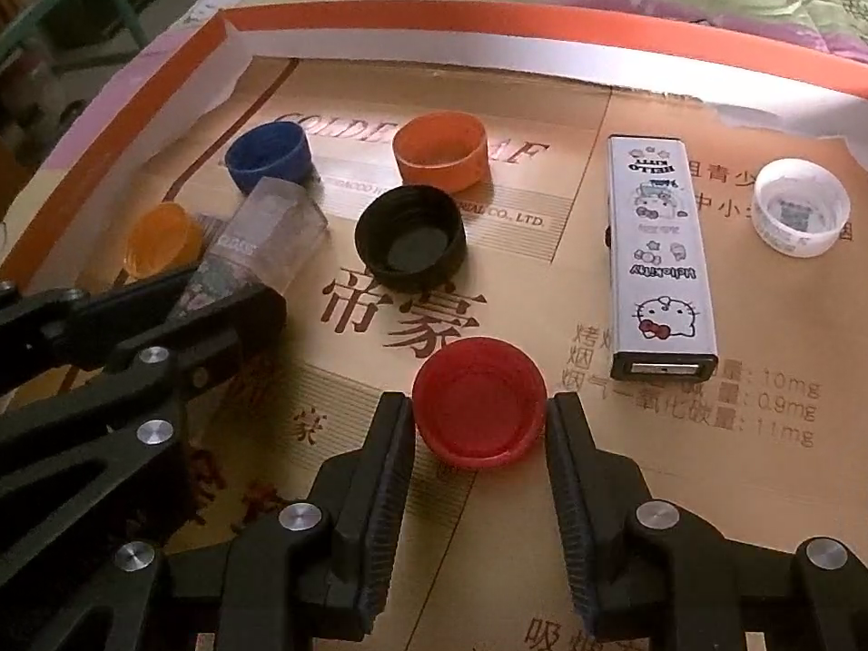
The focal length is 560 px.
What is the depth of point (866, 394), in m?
0.119
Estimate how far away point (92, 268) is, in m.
0.184
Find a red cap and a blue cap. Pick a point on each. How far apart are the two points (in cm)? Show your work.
Red cap: at (481, 394), depth ≈ 12.5 cm
Blue cap: at (274, 148), depth ≈ 18.6 cm
Offset in the image plane ≈ 10.2 cm
Depth offset = 18.6 - 12.5 = 6.1 cm
Distance = √(offset in the image plane² + depth offset²) = √(10.2² + 6.1²) = 11.9 cm
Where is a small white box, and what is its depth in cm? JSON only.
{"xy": [663, 320], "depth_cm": 12.5}
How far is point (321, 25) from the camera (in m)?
0.223
